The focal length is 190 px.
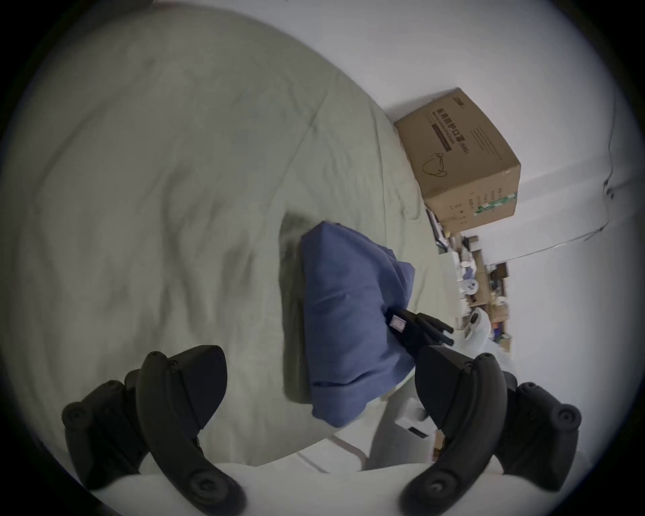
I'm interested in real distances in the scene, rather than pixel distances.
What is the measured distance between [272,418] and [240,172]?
24.2cm

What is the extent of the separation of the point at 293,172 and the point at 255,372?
22.5 cm

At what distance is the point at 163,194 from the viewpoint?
4.54 inches

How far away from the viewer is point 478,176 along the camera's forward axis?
1.869ft

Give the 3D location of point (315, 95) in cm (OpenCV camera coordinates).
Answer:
(-1.6, -37.5, 33.4)

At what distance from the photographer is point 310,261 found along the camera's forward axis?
0.587ft

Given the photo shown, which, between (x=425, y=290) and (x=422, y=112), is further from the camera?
(x=422, y=112)

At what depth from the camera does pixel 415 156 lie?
0.814m

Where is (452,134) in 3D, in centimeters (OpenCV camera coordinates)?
(63.3, -61.0, 65.9)

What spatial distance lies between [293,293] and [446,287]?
755mm

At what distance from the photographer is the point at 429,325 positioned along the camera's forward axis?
8.73 inches

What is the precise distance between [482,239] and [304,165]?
3.073 metres

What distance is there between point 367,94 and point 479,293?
168.1 centimetres

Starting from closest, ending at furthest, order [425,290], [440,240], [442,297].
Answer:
[425,290]
[442,297]
[440,240]

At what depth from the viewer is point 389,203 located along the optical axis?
417 mm

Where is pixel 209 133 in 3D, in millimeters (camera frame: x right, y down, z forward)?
(-121, -134, 153)

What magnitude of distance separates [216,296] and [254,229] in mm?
71

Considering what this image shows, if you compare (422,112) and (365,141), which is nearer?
(365,141)

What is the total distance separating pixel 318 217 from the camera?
0.235m

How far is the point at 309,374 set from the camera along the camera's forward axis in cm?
16.3

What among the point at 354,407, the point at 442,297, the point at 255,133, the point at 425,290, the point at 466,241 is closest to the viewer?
the point at 354,407

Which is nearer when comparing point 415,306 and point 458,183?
point 415,306

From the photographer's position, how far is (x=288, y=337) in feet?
0.554
